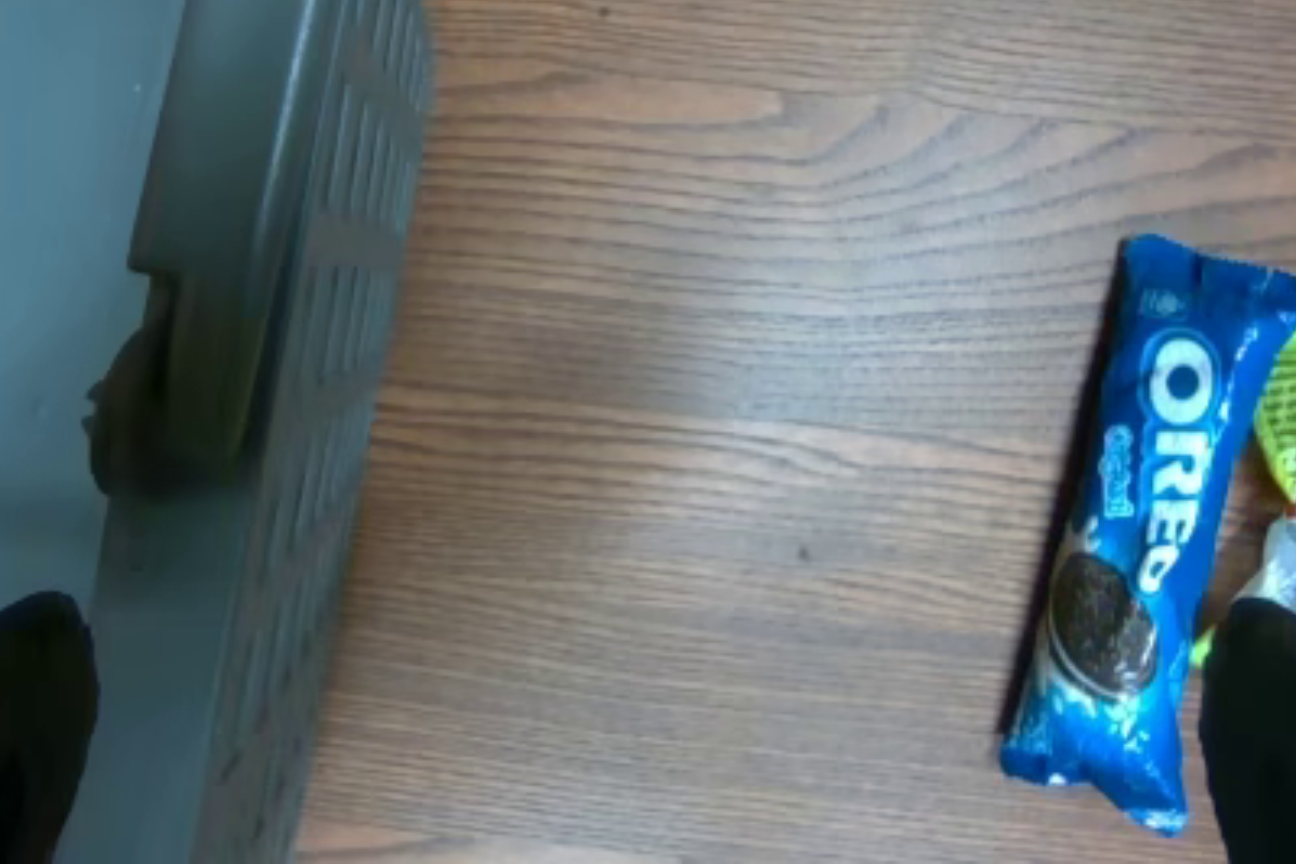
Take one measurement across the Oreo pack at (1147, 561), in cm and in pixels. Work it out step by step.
Physical size ≈ 18.8 cm
Edges: (1092, 784), (1223, 261)
Size in pixels = √((1223 - 1092)² + (784 - 261)²) = 539 px
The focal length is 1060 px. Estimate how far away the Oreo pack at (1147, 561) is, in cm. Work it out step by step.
Depth = focal length · physical size / size in pixels = 1060 · 18.8 / 539 = 37.0 cm
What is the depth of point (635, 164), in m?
0.390
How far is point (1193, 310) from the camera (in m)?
0.368
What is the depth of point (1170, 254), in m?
0.382
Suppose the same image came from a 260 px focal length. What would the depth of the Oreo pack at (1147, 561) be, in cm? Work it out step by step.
Depth = focal length · physical size / size in pixels = 260 · 18.8 / 539 = 9.1 cm
